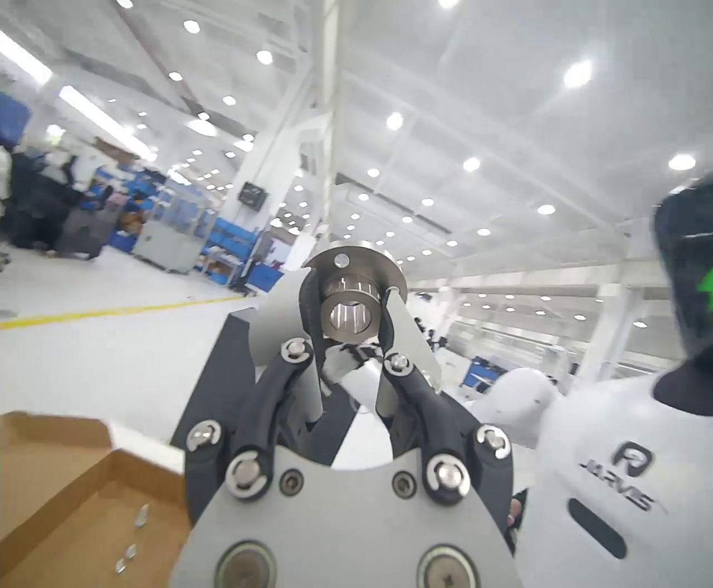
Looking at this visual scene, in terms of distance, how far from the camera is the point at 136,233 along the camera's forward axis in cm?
504.3

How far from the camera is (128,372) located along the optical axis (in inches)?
74.47

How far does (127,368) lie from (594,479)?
2553 millimetres

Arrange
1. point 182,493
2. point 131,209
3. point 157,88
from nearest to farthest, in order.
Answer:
1. point 182,493
2. point 131,209
3. point 157,88

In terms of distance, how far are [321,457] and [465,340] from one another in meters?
7.177

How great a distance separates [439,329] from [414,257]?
88.17 inches

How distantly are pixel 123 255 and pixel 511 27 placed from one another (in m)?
6.801

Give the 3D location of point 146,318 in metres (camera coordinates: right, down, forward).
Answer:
(-2.212, 0.233, 2.851)

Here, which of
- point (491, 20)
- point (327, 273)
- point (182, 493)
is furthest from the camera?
point (491, 20)

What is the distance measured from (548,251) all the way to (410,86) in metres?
4.634

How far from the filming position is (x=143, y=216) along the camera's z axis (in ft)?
16.620

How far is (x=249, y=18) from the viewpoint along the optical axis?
398.5 cm

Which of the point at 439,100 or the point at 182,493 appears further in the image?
the point at 439,100

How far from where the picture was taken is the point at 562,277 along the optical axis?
5.960 m

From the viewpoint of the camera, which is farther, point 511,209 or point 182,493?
point 511,209

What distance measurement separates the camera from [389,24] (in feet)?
11.122

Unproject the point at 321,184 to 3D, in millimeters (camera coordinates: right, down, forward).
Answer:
(-663, -2865, 6692)

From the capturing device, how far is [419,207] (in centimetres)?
666.4

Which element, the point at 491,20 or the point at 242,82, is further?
the point at 242,82

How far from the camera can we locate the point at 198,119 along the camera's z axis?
6.319 meters

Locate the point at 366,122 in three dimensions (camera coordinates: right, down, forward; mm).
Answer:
(377, -3425, 5113)

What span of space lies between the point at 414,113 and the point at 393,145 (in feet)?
2.932

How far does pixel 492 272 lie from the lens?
7.526 metres
